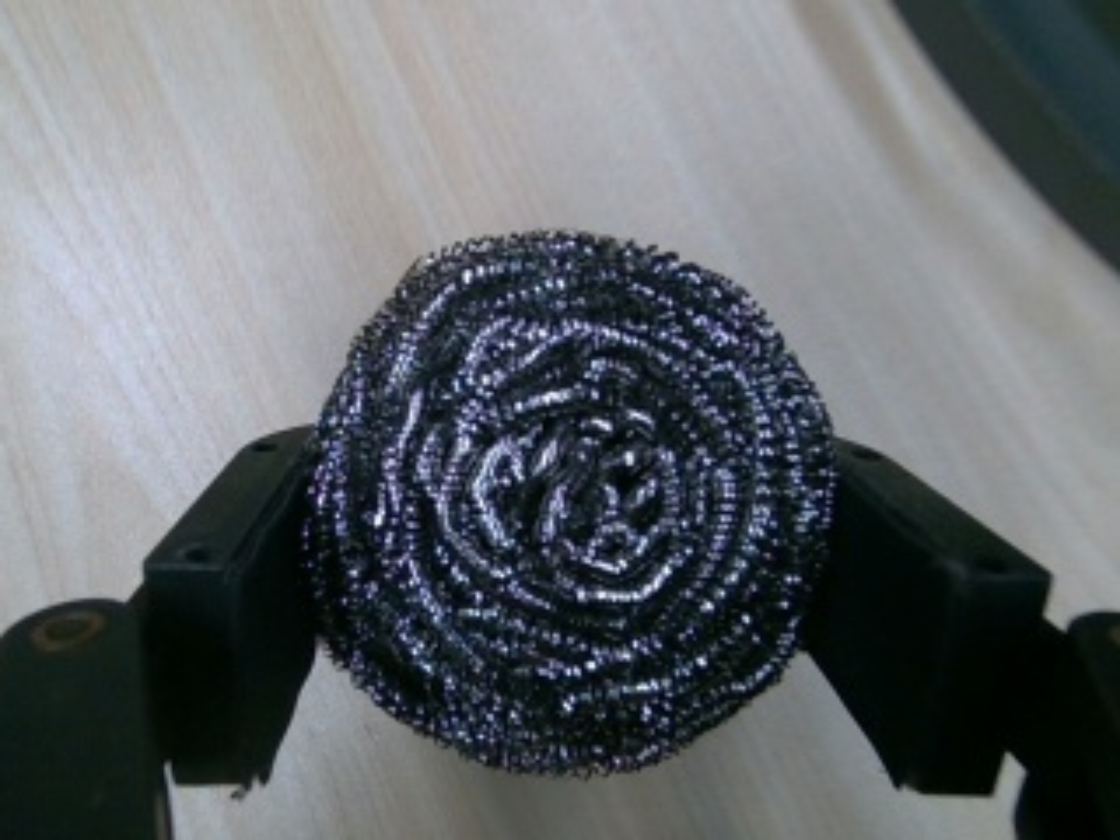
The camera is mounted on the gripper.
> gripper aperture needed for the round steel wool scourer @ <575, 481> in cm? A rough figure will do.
5
